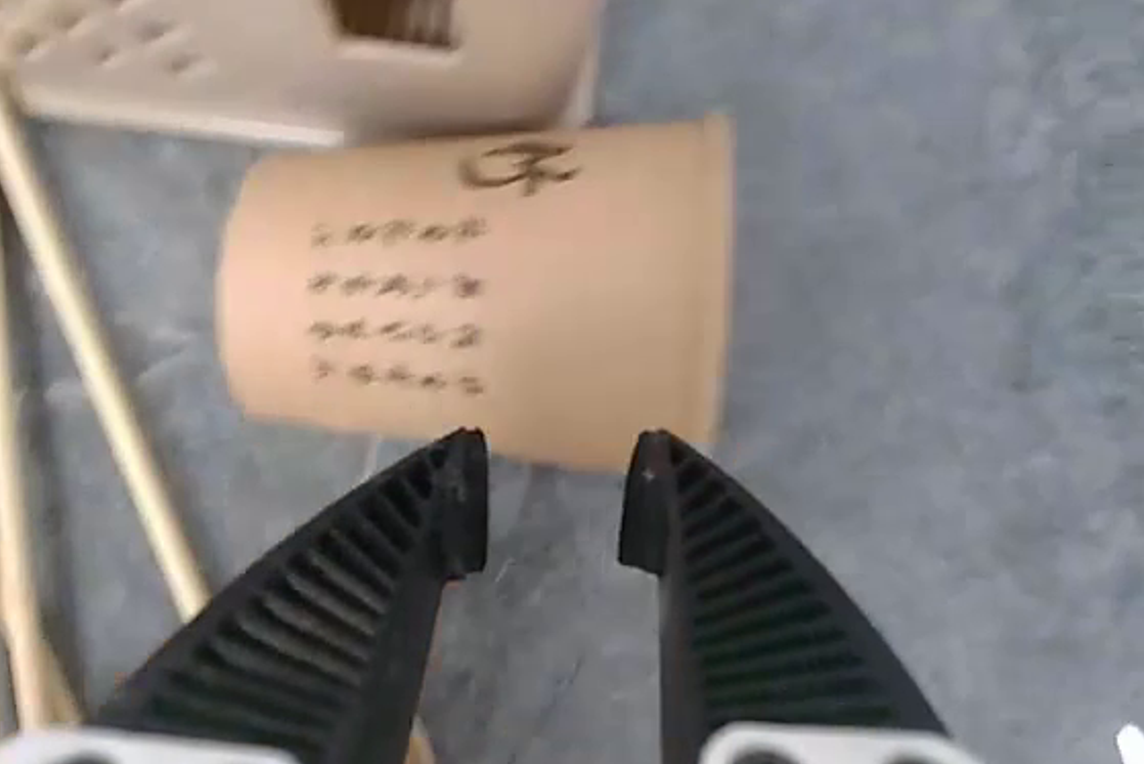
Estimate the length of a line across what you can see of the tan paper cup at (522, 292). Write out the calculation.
Physical size: about 9.9 cm
Edges: (220, 292), (729, 292)
Size in pixels = 729 - 220 = 509 px
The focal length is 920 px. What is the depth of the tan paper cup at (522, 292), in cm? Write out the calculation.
Depth = focal length * physical size / size in pixels = 920 * 9.9 / 509 = 17.9 cm
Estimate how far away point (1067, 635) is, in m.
0.221
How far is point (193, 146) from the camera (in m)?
0.223
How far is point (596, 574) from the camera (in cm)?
21.5
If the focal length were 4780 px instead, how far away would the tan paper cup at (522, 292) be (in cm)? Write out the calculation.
Depth = focal length * physical size / size in pixels = 4780 * 9.9 / 509 = 93.0 cm
